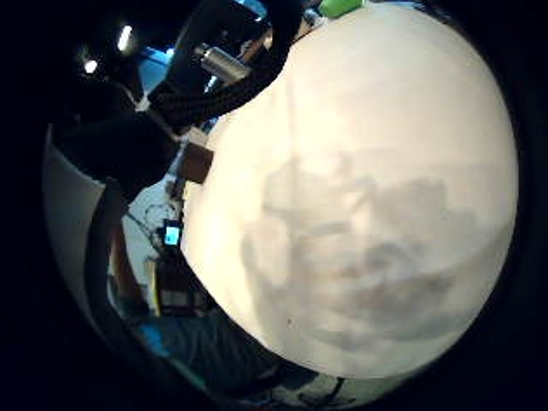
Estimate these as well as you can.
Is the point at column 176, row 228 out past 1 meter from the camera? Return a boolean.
false
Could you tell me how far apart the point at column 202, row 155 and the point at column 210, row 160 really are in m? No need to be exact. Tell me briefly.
Estimated: 0.03 meters.
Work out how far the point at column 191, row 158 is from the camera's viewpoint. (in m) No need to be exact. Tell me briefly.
The point at column 191, row 158 sits about 0.32 meters away.
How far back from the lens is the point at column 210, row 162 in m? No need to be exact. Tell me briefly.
0.36 meters, roughly.
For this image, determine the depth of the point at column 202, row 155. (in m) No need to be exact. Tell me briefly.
Somewhere near 0.34 meters.
